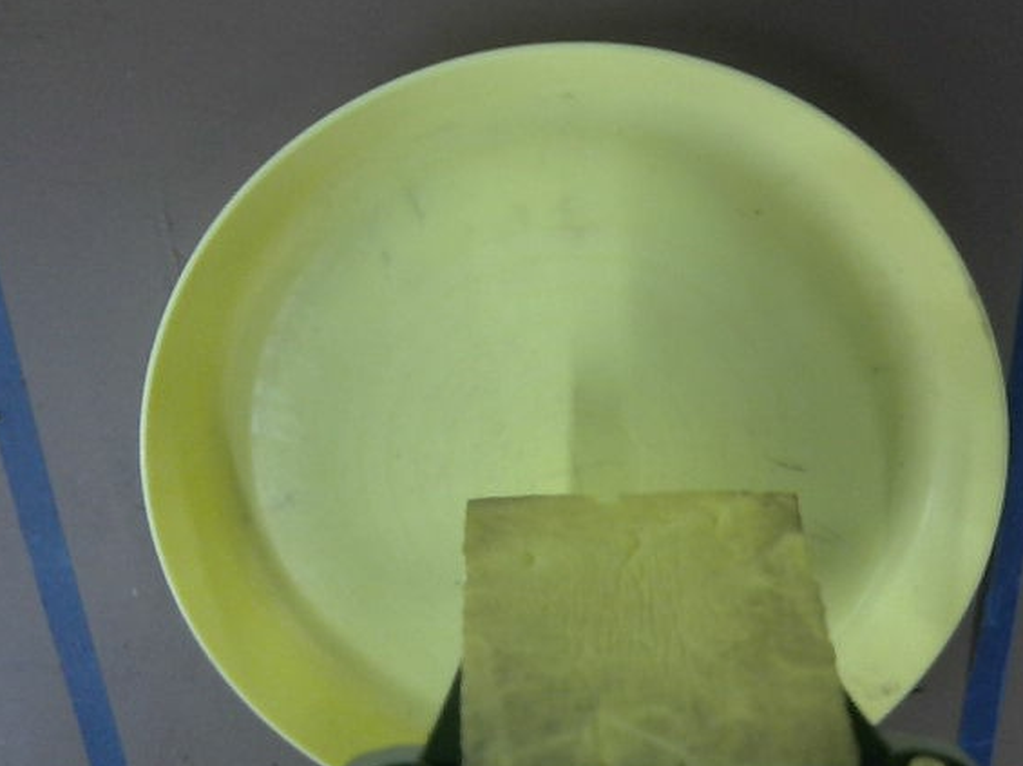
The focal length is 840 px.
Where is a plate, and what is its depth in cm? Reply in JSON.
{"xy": [353, 402], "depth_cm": 19.1}
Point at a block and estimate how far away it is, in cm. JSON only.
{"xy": [650, 656], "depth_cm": 12.5}
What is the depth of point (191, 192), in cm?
17.8
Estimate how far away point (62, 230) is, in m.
0.181
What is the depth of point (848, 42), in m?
0.169
